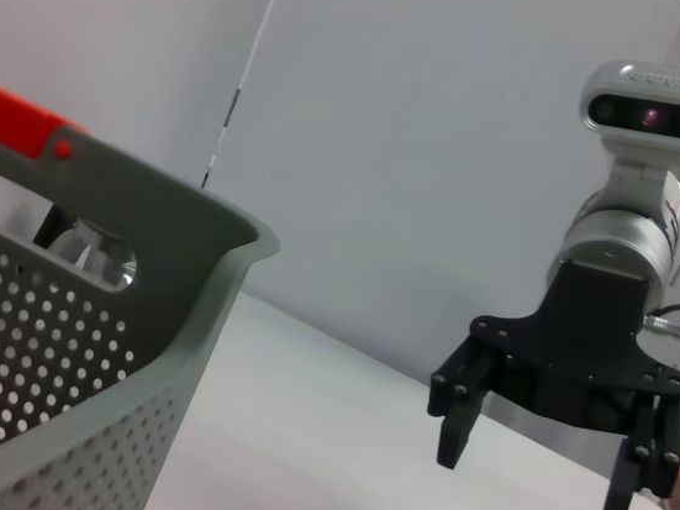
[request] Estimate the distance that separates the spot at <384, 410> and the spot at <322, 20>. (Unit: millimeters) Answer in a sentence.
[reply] A string stretched from the spot at <384, 410> to the spot at <322, 20> would measure 418 mm.
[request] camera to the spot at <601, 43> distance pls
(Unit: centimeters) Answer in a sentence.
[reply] In this image, the depth of the spot at <601, 43> is roughly 75.8 cm.
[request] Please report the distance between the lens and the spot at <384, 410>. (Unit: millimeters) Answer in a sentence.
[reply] The distance from the camera to the spot at <384, 410> is 684 mm.
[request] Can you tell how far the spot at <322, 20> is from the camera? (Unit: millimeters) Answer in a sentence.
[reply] The depth of the spot at <322, 20> is 809 mm.
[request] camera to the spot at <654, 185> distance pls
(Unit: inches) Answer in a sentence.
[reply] Looking through the camera, the spot at <654, 185> is about 17.3 in away.
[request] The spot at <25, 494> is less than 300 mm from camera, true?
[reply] yep
